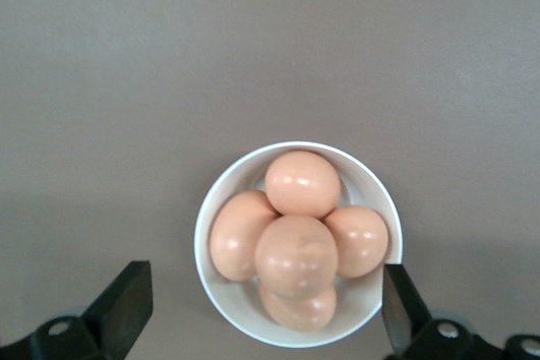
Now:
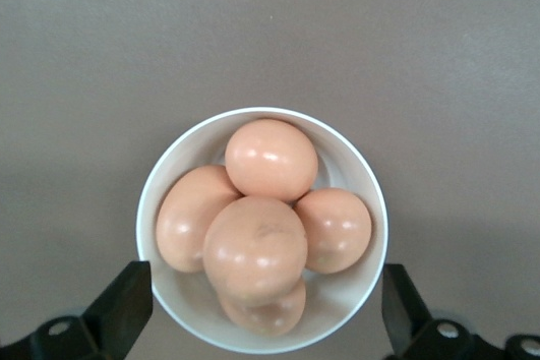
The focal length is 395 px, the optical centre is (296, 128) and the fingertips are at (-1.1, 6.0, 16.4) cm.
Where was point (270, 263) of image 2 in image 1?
[311, 267]
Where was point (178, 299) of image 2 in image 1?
[230, 304]
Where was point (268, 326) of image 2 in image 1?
[307, 323]
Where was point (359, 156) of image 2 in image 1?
[374, 177]
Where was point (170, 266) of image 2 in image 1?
[223, 276]
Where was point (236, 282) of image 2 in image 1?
[285, 283]
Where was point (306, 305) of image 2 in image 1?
[336, 305]
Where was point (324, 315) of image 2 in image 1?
[351, 314]
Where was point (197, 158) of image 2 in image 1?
[238, 185]
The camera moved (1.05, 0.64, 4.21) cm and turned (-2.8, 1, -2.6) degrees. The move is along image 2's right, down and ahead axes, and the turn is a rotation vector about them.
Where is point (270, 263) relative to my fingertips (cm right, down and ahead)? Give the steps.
Match in image 1: (311, 267)
Lens distortion: small
With the camera's turn undone = (311, 267) rotated by (2.8, -1, 2.6) degrees = (298, 246)
Shift in x = 298 − 270 = 28 px
Pixels from centre = 298 − 296 = 2 px
Depth = (focal length × move right − pixels from centre × move ahead) ÷ shift = (395 × 1.05 − 2 × 4.21) ÷ 28 = (414.75 − 8.42) ÷ 28 = 406.33 ÷ 28 = 14.5 cm
Right of the camera = (x − centre x) × depth ÷ focal length = (270 − 296) × 14.5 ÷ 395 = -1.0 cm
Down from the camera = (y − centre y) × depth ÷ focal length = (263 − 128) × 14.5 ÷ 395 = 5.0 cm
From the fingertips = (right, down, depth) − fingertips = (-1.0, 5.0, 14.5) − (-1.1, 6.0, 16.4) = (0.1, -1.0, -1.9) cm
Between the fingers? maybe
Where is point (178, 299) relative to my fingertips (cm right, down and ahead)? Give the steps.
Match in image 1: (230, 304)
Lens distortion: small
With the camera's turn undone = (230, 304) rotated by (2.8, -1, 2.6) degrees = (217, 279)
Shift in x = 217 − 178 = 39 px
Pixels from centre = 217 − 296 = -79 px
Depth = (focal length × move right − pixels from centre × move ahead) ÷ shift = (395 × 1.05 − (-79) × 4.21) ÷ 39 = (414.75 − (-332.59)) ÷ 39 = 747.34 ÷ 39 = 19.2 cm
Right of the camera = (x − centre x) × depth ÷ focal length = (178 − 296) × 19.2 ÷ 395 = -5.7 cm
Down from the camera = (y − centre y) × depth ÷ focal length = (299 − 128) × 19.2 ÷ 395 = 8.3 cm
From the fingertips = (right, down, depth) − fingertips = (-5.7, 8.3, 19.2) − (-1.1, 6.0, 16.4) = (-4.6, 2.3, 2.8) cm
Between the fingers? no
